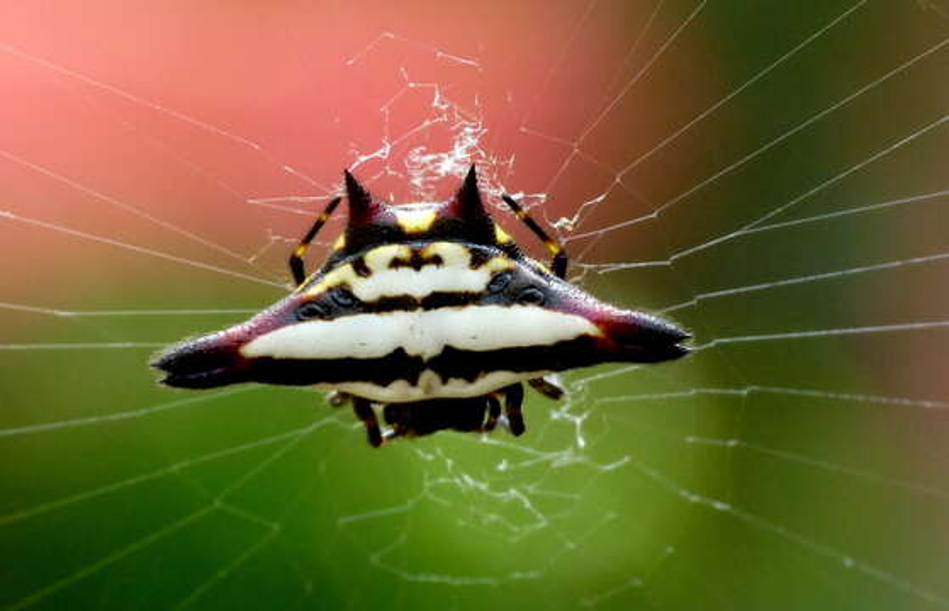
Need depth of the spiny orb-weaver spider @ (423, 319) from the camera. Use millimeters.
The camera is 38 millimeters from the spiny orb-weaver spider @ (423, 319).
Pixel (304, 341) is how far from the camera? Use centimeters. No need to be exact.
Somewhere near 4 centimeters.
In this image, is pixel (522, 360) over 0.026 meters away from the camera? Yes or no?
yes
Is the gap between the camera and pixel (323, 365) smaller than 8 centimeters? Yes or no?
yes
